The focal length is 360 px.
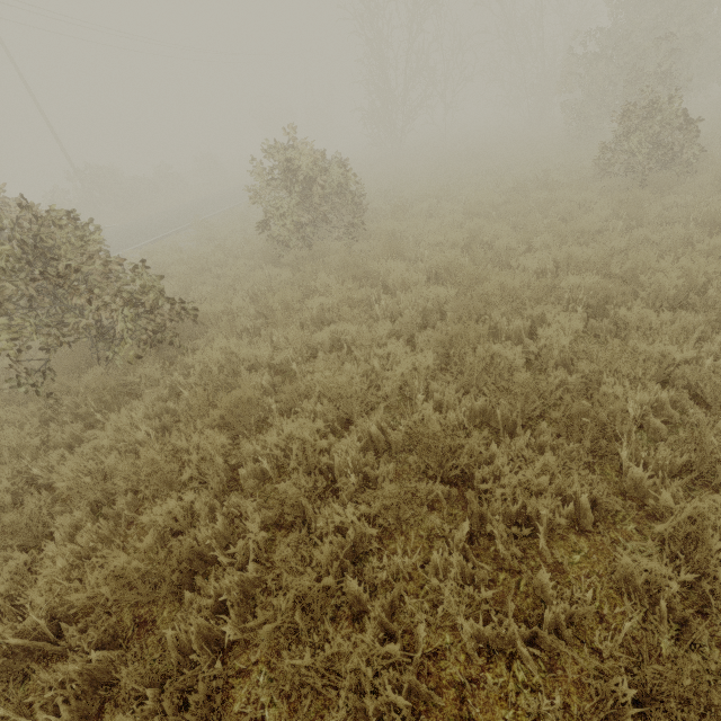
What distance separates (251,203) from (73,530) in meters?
8.09

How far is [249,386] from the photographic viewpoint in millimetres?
4352

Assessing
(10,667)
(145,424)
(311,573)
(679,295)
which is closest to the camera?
(311,573)

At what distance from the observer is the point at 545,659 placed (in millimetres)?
2254

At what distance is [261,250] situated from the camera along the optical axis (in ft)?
33.7

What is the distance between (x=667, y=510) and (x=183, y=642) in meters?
3.60

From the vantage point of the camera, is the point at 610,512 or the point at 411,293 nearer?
the point at 610,512

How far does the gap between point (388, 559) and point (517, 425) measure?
5.91ft

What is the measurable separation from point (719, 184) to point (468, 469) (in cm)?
944

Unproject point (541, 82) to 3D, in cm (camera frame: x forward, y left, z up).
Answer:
(2409, -1208, 1856)

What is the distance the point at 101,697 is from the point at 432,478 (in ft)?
9.62

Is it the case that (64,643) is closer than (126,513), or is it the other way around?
(64,643)

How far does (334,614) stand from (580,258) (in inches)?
242

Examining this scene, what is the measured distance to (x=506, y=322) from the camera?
4.96 metres

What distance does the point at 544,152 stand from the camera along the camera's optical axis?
13914 mm

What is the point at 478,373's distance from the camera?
3752 millimetres

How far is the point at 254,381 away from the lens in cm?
485

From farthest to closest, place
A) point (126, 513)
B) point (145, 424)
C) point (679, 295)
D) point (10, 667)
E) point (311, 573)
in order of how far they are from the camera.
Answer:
point (679, 295) > point (145, 424) > point (126, 513) > point (10, 667) > point (311, 573)

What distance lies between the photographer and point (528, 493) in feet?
9.19

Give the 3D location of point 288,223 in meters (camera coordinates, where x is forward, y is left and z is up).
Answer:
(8.72, 1.73, 3.31)

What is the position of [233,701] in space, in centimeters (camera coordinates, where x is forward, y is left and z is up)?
(236, 83, -223)

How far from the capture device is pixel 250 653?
249 cm

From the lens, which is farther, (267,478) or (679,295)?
(679,295)
